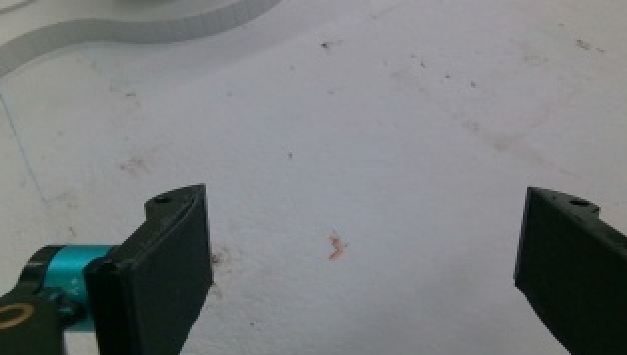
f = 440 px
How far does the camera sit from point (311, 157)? approx. 0.210 metres
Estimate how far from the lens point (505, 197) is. approx. 0.185 metres
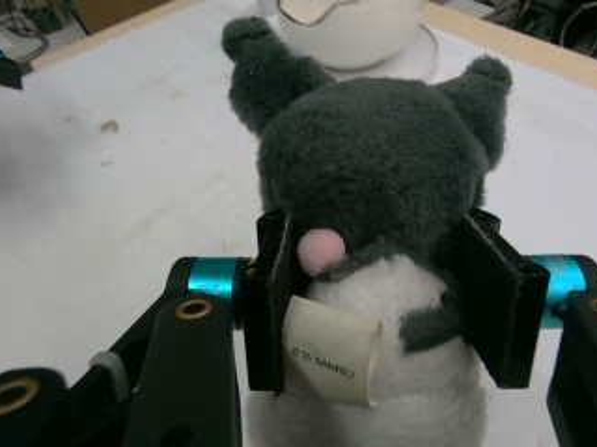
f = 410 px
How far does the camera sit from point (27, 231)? approx. 0.336 metres
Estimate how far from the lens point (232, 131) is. approx. 0.373 metres
